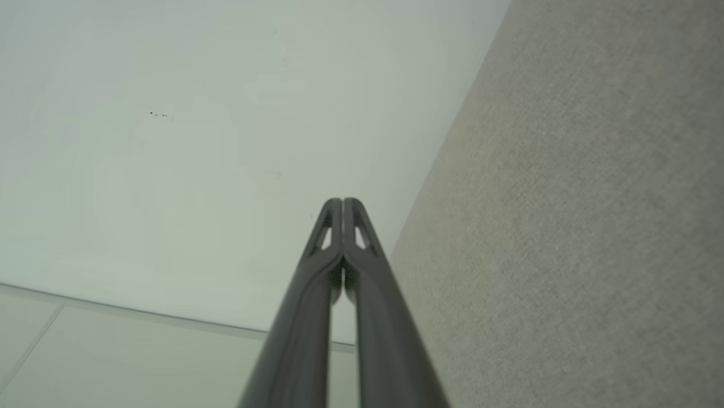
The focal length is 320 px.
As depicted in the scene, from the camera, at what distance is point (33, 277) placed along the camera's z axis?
2.661 ft

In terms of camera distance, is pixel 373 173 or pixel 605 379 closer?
pixel 605 379

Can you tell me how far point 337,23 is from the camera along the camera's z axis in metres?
0.496

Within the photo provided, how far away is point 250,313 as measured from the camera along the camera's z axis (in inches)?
39.56

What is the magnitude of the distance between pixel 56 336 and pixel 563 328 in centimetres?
112.7

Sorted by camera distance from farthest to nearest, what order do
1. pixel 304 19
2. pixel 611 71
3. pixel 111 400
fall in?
pixel 111 400 → pixel 304 19 → pixel 611 71

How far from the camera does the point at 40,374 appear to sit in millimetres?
711

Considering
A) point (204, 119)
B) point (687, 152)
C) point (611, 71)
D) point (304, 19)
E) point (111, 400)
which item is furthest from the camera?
point (111, 400)

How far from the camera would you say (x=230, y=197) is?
721 millimetres

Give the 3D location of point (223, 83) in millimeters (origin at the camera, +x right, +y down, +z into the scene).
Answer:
(-252, -220, 554)

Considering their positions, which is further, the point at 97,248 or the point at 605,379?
the point at 97,248

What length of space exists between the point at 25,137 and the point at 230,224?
45.0cm

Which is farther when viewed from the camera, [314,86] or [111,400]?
[111,400]

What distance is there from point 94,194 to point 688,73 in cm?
96.2

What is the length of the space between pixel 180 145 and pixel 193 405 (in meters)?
0.649

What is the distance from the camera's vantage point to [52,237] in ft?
2.410

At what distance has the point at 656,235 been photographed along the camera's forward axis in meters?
0.149

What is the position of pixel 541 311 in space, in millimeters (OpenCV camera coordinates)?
(111, 66, 206)

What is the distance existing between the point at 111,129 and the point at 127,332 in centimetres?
58.6

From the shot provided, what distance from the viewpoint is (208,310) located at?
979 mm

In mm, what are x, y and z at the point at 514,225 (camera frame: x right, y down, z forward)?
(112, 16, 244)

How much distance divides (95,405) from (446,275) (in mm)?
920

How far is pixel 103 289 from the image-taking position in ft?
2.837
